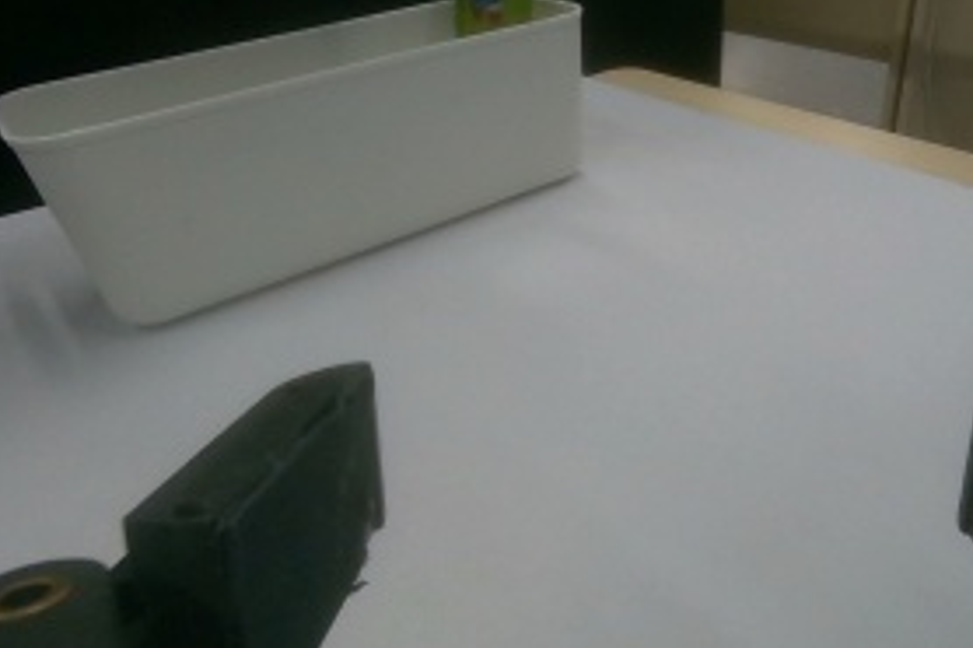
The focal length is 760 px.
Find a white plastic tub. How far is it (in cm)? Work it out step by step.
Location: (232, 162)
Edges: (54, 213), (578, 103)
Size in the image = √((578 - 54)² + (213 - 103)²) = 535 px
True size ≈ 25.6 cm
Distance = focal length · true size / size in the image = 760 · 25.6 / 535 = 36.4 cm
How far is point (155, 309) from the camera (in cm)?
34.4
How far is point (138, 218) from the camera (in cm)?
32.2
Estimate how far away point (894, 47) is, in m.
1.710
